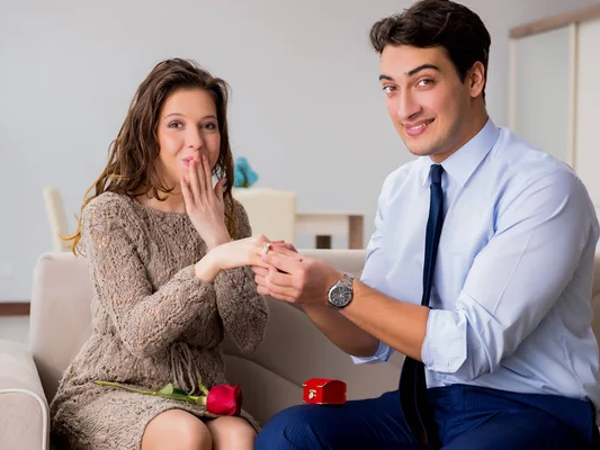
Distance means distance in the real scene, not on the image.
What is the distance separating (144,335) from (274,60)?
19.2ft

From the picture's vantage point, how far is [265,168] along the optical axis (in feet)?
24.7

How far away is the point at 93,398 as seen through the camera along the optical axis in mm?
1926

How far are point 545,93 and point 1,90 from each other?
13.4ft

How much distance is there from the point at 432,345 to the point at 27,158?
19.5 ft

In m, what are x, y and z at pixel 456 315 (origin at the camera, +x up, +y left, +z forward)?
(-0.15, -0.26, 1.62)

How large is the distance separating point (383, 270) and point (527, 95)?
19.8 ft

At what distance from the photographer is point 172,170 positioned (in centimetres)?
208

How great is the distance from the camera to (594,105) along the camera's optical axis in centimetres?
670

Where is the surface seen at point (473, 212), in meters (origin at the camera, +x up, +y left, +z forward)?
(0.02, -0.32, 1.76)

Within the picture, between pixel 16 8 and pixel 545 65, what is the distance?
13.1 ft

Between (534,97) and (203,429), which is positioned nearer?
(203,429)

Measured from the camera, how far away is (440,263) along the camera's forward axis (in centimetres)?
179

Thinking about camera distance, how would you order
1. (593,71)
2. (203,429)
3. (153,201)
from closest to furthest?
(203,429) → (153,201) → (593,71)

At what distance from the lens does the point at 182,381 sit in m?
1.95

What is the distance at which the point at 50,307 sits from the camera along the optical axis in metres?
2.11

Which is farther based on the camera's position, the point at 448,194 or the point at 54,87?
the point at 54,87

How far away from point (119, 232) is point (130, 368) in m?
0.28

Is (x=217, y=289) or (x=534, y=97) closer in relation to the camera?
(x=217, y=289)

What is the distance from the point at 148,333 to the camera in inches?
72.6

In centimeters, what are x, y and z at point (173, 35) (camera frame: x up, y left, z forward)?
(144, 96, 735)

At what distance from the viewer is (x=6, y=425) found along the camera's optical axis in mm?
1622

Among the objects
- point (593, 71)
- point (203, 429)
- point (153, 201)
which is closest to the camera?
point (203, 429)
